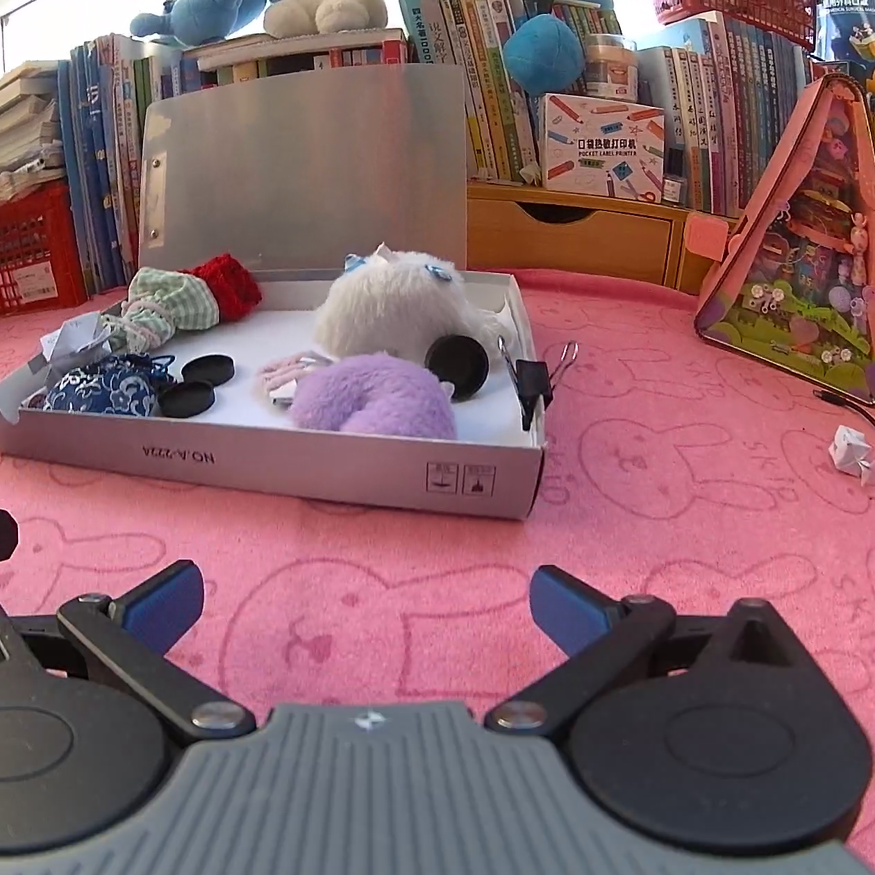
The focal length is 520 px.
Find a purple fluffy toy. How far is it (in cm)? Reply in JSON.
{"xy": [371, 393], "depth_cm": 22.0}
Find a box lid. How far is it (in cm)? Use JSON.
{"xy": [301, 171], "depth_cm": 41.4}
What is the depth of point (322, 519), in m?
0.205
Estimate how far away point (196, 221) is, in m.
0.438
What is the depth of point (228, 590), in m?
0.175
